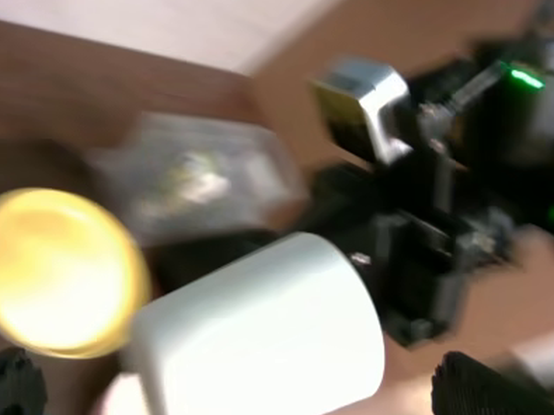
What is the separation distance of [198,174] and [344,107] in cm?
49.4

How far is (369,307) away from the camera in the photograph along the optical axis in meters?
0.17

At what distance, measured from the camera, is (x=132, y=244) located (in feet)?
1.83

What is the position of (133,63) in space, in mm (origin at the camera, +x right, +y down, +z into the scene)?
(-244, -245, 758)

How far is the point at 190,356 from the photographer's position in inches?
6.30

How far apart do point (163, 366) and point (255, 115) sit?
922 mm

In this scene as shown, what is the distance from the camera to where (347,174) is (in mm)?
265

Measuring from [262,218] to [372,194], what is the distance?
1.984 feet

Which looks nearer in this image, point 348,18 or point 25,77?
point 25,77

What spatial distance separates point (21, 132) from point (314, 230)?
0.43m

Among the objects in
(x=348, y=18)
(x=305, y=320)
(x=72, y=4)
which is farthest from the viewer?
(x=348, y=18)

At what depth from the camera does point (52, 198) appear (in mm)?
478

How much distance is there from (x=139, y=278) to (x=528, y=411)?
49.4cm

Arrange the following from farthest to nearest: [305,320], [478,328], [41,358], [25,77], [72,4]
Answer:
[478,328], [72,4], [25,77], [41,358], [305,320]

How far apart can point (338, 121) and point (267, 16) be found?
2.456 feet

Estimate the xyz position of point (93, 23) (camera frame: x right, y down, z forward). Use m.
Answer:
(-0.276, -0.277, 0.661)

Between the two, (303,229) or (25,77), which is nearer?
(303,229)

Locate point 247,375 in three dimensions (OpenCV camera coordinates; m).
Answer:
(-0.010, 0.059, 0.158)

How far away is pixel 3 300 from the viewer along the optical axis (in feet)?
1.30

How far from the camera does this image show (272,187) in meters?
0.82

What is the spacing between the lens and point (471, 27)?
33.85 inches

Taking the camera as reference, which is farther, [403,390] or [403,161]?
[403,390]

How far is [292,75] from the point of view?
1.04 meters
